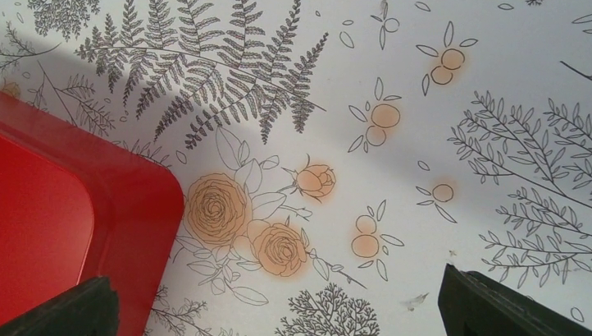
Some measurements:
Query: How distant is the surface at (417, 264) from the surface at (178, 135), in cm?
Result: 14.1
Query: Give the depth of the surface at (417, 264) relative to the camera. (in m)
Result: 0.163
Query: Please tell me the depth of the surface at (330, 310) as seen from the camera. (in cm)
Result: 17.4
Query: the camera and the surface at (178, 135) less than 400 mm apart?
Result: Yes
